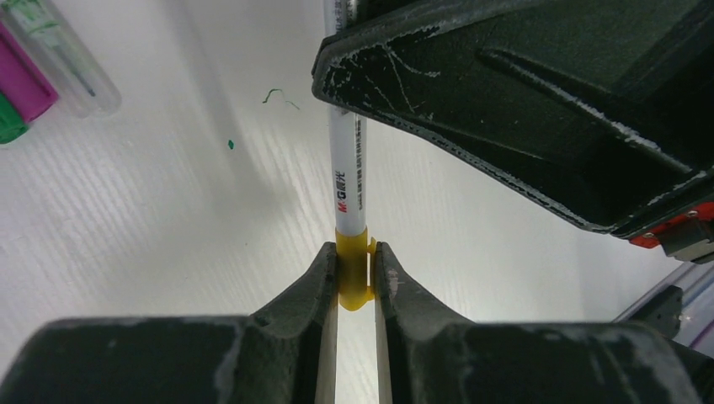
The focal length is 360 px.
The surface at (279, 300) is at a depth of 8.9 cm.
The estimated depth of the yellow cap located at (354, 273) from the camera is 13.1 cm.
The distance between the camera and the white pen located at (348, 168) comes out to 10.3 cm.
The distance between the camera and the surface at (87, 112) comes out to 13.9 cm.
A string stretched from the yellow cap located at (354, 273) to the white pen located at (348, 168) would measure 4.5 cm.
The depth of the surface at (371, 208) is 21.1 cm.
